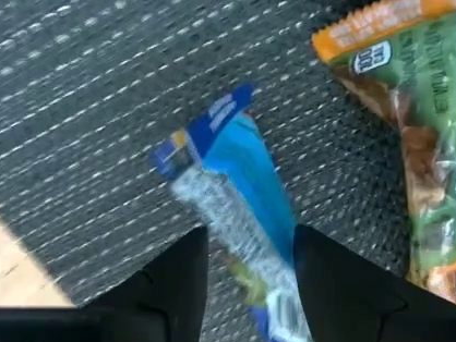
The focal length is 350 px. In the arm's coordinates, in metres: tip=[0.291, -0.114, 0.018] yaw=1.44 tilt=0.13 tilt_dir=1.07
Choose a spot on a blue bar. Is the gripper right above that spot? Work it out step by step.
Blue bar: at (236, 206)
Spot straight below the gripper: (254, 242)
Error right in the picture ≈ -0.006 m
Error up in the picture ≈ 0.012 m
Picture right, in the arm's axes = (cos(yaw), sin(yaw)) = (cos(1.44), sin(1.44)) = (0.130, 0.991)
Picture up, in the arm's axes = (-sin(yaw), cos(yaw)) = (-0.991, 0.130)
Move = error right * picture right + error up * picture up = -0.006 * (0.130, 0.991) + 0.012 * (-0.991, 0.130) = (-0.013, -0.004) m
Target = tip + move = (0.291, -0.114) + (-0.013, -0.004) = (0.278, -0.118) m
Distance to move = sqrt((-0.013)^2 + (-0.004)^2) = 0.014 m
Lined up (within 0.02 m)? 0.014 < 0.02, so yes
